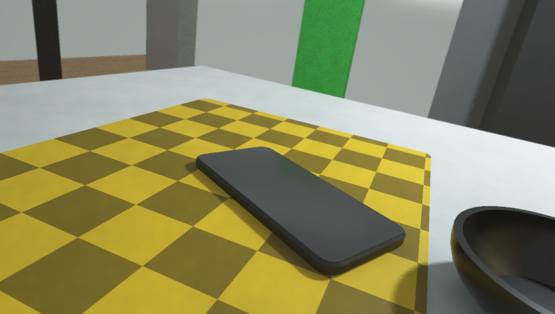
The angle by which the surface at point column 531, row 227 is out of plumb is 14°.
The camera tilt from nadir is 68°.
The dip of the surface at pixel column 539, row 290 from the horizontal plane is 0°.
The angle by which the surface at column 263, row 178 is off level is 0°.
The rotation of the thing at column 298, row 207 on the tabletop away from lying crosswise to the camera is 52°.
